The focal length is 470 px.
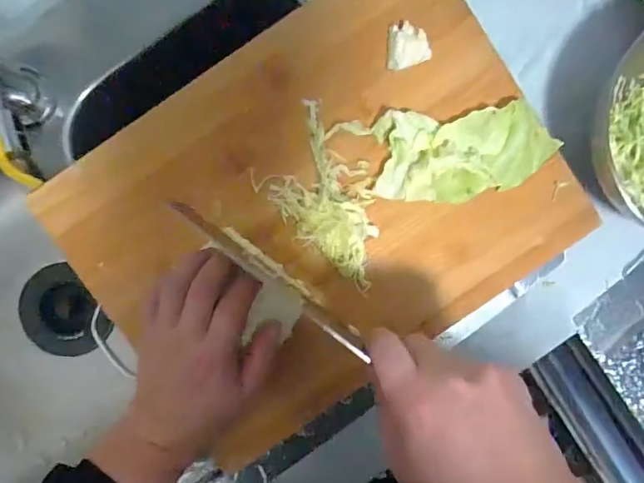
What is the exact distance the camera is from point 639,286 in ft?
1.376

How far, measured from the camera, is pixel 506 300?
1.370ft

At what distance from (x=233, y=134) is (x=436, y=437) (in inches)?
10.63

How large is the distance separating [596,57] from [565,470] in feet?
1.072

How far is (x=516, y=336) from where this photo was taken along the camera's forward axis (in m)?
0.425

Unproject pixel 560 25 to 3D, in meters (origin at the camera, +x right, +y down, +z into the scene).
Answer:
(0.209, -0.190, 0.412)

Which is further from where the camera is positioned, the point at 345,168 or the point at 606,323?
the point at 606,323

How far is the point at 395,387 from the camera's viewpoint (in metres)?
0.253

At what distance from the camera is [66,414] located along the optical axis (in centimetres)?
60.7

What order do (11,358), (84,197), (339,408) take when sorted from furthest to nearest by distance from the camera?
1. (11,358)
2. (339,408)
3. (84,197)

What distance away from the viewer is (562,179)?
38.3cm

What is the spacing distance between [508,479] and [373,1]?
0.344 metres

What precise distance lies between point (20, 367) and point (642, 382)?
2.272ft

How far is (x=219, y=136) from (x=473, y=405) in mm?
275

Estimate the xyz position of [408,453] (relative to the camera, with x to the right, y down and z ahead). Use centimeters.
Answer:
(4.5, 11.1, 24.6)

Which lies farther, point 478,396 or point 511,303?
point 511,303

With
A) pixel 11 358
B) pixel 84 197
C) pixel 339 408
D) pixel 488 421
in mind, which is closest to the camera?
pixel 488 421

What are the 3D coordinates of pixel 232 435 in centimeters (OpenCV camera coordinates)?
(-7.6, 16.5, 40.1)

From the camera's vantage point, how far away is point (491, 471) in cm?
23.8

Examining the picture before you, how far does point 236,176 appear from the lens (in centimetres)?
38.9

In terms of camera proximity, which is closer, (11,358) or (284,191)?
(284,191)

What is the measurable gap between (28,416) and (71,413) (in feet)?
0.158

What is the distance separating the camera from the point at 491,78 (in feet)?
1.247
